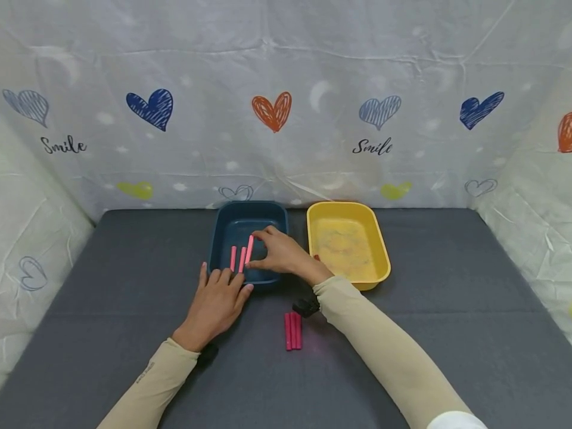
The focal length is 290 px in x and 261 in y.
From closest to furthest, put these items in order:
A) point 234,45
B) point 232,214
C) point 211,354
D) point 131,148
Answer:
point 234,45
point 211,354
point 131,148
point 232,214

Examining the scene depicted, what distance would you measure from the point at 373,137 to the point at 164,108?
0.40m

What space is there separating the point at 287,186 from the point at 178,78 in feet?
1.04

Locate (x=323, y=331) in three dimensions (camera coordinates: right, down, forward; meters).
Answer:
(0.070, 0.242, 0.549)

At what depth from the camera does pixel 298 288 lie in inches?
24.46

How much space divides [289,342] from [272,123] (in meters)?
0.44

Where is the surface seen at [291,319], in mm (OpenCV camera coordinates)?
(12, 222, 561)

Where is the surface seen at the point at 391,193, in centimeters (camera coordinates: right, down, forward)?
(26.9, -5.9, 74.1)

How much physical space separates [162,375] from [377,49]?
63.2 centimetres

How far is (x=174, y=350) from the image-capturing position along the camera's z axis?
43.7 centimetres

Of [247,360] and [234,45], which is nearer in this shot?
[234,45]

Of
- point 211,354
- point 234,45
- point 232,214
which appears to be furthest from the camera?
point 232,214

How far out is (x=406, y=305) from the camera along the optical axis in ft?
1.98

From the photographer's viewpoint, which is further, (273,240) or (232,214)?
(232,214)

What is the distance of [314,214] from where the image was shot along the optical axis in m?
0.75

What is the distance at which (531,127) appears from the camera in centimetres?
59.5

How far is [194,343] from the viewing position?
447 mm

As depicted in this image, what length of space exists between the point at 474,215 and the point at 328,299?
1.854 ft

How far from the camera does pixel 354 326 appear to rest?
1.503 ft

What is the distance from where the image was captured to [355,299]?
0.47m

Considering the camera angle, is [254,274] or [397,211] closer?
[254,274]

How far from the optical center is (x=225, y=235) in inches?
27.59

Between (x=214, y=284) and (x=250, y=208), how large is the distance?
0.28 metres
